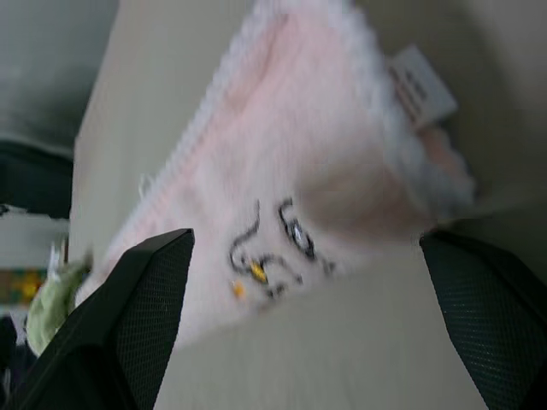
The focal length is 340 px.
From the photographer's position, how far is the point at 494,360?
69mm

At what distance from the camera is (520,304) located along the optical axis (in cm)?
6.2

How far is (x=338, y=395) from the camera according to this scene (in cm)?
12.6

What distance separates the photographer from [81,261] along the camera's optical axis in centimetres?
51.4

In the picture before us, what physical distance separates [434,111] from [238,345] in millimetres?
143

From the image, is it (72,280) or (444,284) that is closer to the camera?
(444,284)

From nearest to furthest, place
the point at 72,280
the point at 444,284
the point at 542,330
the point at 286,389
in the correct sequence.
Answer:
the point at 542,330, the point at 444,284, the point at 286,389, the point at 72,280

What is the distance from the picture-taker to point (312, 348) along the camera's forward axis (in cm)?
13.7

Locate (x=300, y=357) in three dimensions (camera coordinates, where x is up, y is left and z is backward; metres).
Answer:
(-0.064, -0.014, -0.142)

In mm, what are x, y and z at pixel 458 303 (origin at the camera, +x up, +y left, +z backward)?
(-24, -46, -81)

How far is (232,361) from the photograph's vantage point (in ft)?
0.589

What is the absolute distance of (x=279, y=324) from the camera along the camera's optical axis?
15.0 centimetres

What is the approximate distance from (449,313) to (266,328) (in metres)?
0.091

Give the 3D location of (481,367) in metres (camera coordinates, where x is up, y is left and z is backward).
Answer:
(-0.036, -0.047, -0.074)

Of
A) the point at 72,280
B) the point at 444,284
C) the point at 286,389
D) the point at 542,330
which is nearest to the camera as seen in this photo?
the point at 542,330

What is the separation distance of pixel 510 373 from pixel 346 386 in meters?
0.070

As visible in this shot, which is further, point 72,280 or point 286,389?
point 72,280

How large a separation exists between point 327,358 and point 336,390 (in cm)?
1.2

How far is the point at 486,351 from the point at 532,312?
1.7 centimetres

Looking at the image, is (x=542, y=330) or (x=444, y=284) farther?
(x=444, y=284)

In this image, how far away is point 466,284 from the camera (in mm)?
78

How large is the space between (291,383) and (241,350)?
3.5 cm

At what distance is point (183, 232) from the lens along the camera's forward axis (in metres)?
0.097
